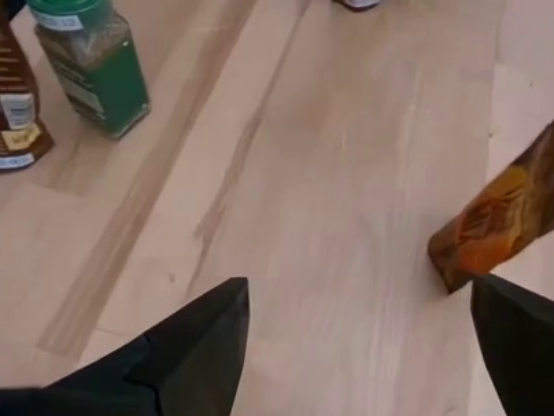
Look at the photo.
### distance camera the spot at [399, 258]
In metres, please. Leave out the unit.
0.306

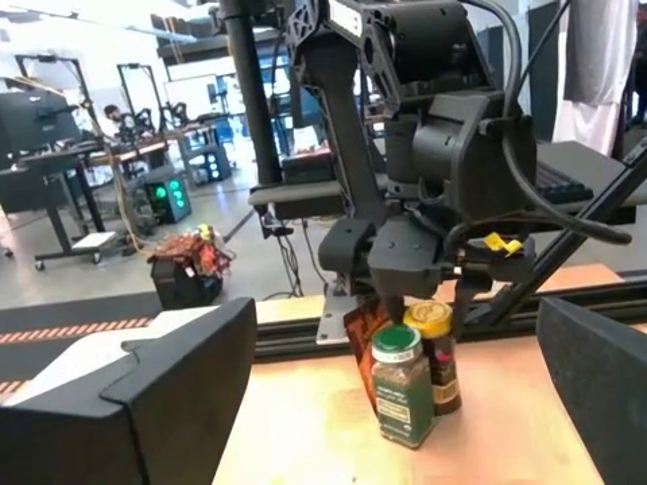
### distance camera the spot at [163, 383]
In metres, please. Leave out the unit.
0.067

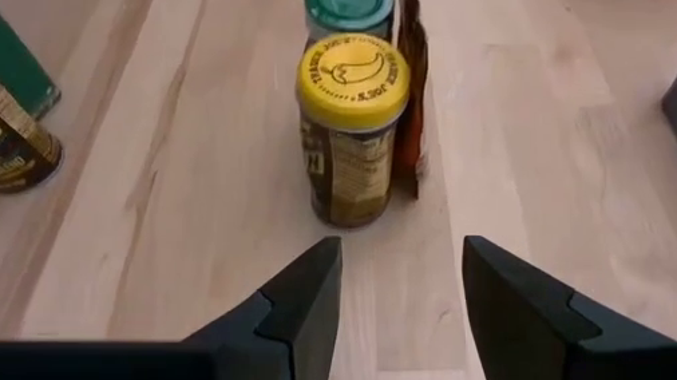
### distance camera the spot at [669, 265]
In metres, please. Leave out the unit.
0.246

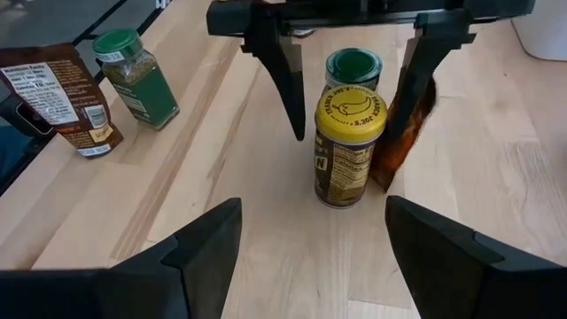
### distance camera the spot at [320, 66]
In metres, please. Leave out the unit.
0.400

